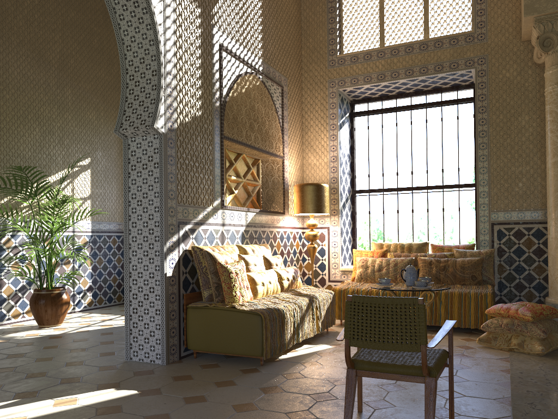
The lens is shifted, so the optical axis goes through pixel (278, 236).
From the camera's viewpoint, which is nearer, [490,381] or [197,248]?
[490,381]

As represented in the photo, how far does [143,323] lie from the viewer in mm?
6616

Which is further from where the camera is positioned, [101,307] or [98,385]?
[101,307]

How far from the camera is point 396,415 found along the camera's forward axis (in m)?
4.52

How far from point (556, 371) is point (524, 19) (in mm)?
5858

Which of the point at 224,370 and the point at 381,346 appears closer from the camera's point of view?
the point at 381,346

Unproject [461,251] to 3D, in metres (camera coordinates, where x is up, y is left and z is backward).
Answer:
(-0.29, -3.48, -9.17)

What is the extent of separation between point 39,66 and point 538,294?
11.3 metres

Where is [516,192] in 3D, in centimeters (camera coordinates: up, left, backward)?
(84, -450, -915)

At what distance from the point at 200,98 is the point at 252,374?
162 inches

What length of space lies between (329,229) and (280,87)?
10.5 ft

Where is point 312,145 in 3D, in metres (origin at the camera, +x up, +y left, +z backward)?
(2.05, -0.76, -10.92)

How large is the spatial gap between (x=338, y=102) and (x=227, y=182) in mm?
3685

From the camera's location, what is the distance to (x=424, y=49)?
9879mm

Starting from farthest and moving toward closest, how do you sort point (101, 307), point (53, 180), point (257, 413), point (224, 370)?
point (101, 307) → point (53, 180) → point (224, 370) → point (257, 413)

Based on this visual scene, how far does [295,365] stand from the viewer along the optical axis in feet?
21.0

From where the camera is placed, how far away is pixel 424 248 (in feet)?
31.8

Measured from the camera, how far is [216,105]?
7711 millimetres

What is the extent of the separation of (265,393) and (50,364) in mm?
3276

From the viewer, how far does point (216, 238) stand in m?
7.68

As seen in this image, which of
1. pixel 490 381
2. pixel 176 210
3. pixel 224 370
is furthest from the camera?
pixel 176 210

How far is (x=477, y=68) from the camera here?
31.0ft

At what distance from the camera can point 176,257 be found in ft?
22.1
